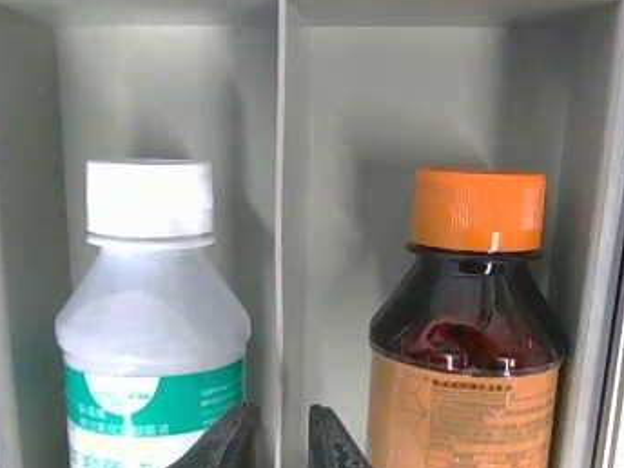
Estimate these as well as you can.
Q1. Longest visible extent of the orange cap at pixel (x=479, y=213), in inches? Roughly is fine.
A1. Approximately 1 in

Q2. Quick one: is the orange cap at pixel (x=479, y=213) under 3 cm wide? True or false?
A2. True

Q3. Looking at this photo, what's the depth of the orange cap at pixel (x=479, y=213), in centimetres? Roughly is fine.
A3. Approximately 15 cm

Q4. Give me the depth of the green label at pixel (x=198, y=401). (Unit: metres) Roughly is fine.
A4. Approximately 0.16 m

